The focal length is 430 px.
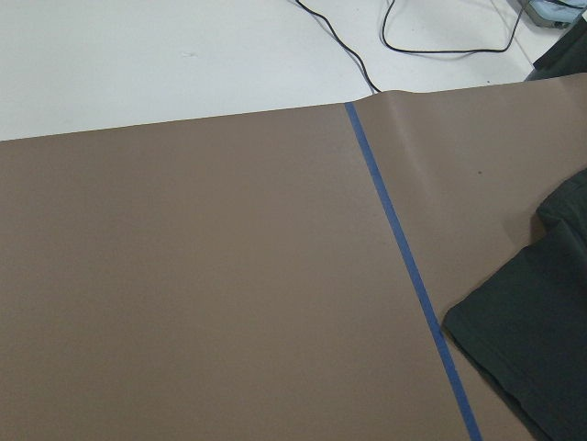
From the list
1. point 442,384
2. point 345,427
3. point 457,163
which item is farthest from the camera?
point 457,163

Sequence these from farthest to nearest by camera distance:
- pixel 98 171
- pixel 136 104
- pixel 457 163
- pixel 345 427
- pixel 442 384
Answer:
pixel 136 104 > pixel 457 163 > pixel 98 171 > pixel 442 384 > pixel 345 427

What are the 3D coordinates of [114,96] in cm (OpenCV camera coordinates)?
(-23.6, -16.7, 56.0)

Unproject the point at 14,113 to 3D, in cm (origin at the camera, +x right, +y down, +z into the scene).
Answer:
(-34.4, -13.5, 52.2)

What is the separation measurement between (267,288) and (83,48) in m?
0.449

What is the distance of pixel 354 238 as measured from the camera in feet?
1.358

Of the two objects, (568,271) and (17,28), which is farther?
(17,28)

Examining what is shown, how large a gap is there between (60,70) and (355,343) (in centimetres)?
51.1

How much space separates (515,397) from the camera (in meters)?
0.371

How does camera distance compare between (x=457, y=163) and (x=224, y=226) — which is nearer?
(x=224, y=226)

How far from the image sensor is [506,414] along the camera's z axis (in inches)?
14.38

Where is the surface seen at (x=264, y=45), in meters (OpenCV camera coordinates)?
(-0.045, -0.269, 0.647)

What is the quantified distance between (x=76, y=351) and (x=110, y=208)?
0.417 ft

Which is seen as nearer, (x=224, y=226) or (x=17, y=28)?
(x=224, y=226)

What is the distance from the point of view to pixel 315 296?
384mm

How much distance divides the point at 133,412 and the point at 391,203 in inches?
11.72

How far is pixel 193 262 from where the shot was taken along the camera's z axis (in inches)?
14.97

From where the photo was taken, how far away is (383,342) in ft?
1.231

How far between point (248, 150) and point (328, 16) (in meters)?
0.384

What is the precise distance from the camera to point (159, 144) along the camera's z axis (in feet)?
1.396

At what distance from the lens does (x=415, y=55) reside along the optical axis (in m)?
0.689

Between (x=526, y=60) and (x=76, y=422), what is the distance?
812mm

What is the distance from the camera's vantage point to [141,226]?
1.270 feet
